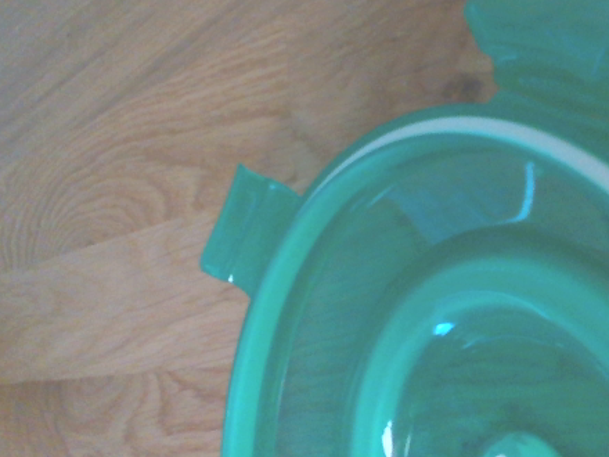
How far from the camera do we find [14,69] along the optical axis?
1.304 feet

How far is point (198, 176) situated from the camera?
277 mm

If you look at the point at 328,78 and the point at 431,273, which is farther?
the point at 328,78

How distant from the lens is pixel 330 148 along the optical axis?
0.745ft

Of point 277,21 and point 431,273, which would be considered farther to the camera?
point 277,21

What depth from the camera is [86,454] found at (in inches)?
12.84

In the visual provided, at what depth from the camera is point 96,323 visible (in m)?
0.33

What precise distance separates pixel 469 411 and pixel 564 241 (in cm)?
4.7

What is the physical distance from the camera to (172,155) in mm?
290

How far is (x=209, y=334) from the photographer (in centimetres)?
26.8

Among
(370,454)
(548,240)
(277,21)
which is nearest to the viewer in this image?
(548,240)

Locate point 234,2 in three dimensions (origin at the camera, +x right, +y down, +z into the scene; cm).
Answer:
(-2.2, -7.1, 26.4)

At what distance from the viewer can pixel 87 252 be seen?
0.34 m

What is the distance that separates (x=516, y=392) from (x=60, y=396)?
22.3 cm

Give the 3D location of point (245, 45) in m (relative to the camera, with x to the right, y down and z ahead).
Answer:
(-0.018, -0.057, 0.259)

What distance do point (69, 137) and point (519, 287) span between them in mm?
237

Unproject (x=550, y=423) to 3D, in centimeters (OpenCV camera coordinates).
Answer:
(4.9, 3.9, 16.8)

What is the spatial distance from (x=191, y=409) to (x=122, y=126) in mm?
110

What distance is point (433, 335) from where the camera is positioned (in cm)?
18.8

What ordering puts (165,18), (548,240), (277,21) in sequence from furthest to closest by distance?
(165,18) > (277,21) > (548,240)

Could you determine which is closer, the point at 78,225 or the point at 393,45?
the point at 393,45

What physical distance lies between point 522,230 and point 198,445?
14.3cm

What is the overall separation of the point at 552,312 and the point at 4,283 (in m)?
0.30
